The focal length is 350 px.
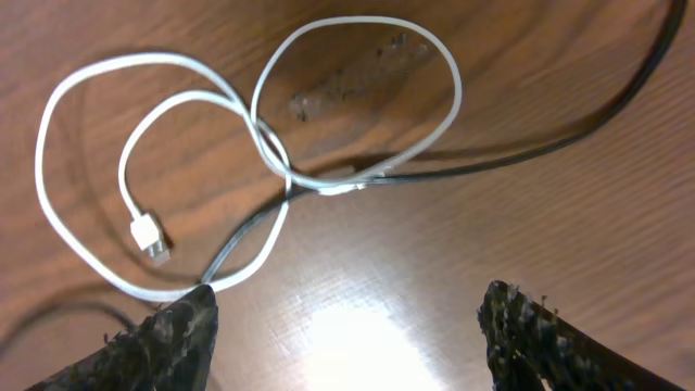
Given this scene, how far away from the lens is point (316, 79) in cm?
19.9

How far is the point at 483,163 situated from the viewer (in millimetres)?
198

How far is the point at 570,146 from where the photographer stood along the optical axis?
0.637ft

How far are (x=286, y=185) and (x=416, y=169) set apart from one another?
0.248 feet

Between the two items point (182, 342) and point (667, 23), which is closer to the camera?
point (182, 342)

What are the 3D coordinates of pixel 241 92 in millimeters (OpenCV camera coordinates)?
(-59, -58, 202)

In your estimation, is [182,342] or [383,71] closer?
[182,342]

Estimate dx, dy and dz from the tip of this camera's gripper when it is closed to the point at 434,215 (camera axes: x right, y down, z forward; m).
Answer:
(0.052, -0.022, 0.108)

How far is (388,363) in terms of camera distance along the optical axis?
0.699 feet

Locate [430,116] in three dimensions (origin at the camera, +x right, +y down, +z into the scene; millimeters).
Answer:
(48, -43, 197)

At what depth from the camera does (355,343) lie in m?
0.213

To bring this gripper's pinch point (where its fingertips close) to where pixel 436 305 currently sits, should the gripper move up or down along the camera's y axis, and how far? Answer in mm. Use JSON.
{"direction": "down", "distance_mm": 31}

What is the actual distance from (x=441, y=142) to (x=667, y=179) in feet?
0.413

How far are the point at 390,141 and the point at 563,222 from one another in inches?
4.26

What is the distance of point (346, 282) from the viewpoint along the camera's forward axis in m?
0.210

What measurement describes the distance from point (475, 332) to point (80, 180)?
0.835ft

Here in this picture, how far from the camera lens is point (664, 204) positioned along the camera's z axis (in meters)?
0.194

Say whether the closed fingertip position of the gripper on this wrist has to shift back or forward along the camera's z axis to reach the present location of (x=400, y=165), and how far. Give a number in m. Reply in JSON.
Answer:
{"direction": "forward", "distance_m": 0.106}

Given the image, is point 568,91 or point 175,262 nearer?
point 568,91

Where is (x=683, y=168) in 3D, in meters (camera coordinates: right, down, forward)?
(0.186, -0.014, 0.192)

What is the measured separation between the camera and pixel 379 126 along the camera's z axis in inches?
7.85

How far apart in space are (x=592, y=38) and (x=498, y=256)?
12.9 centimetres

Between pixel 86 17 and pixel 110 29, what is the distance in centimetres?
1.5

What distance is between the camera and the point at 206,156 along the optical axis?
207 mm

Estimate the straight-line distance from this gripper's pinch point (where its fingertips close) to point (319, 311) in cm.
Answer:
12.4
